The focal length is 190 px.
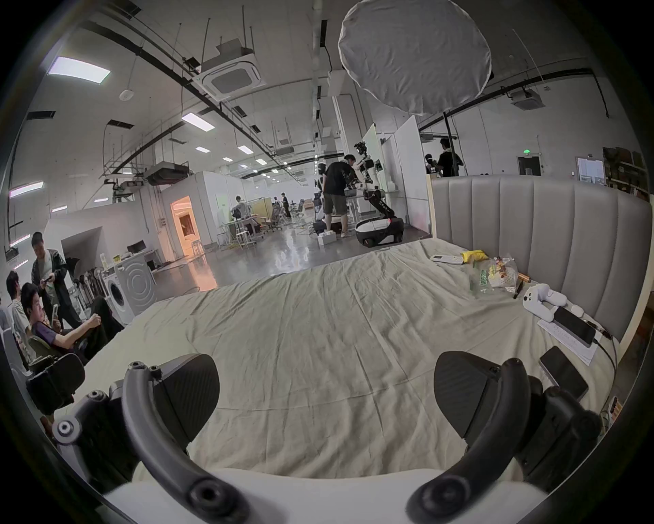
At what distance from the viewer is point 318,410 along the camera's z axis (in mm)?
290

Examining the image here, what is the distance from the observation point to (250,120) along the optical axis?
18.370 feet

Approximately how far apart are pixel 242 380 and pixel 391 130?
7601mm

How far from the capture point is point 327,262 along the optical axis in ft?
8.786

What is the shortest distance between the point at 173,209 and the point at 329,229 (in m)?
6.364

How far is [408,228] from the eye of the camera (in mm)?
3292

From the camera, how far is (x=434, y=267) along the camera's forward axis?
71.0cm

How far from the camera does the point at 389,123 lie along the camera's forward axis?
5492 mm

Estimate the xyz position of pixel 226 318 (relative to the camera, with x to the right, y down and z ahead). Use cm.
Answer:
(-39.7, 22.0, 67.6)

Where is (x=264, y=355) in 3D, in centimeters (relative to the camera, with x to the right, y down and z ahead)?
(-16.7, 24.7, 45.8)

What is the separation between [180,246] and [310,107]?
7107mm

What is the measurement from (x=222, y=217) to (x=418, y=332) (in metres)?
7.601

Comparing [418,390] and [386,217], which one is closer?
[418,390]

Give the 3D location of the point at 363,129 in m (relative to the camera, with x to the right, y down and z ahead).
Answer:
(1.139, -4.092, 5.032)

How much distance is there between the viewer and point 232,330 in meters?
0.586

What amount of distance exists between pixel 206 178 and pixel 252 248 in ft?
12.275

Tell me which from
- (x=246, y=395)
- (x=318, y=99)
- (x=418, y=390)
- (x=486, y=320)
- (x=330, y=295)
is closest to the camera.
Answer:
(x=418, y=390)

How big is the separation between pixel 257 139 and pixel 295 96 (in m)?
2.320

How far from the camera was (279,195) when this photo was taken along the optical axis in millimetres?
6803

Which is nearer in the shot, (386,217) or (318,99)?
(386,217)

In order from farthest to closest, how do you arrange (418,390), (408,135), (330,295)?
(408,135)
(330,295)
(418,390)

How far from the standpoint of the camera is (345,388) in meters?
0.330

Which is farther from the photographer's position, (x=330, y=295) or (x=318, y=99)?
(x=318, y=99)
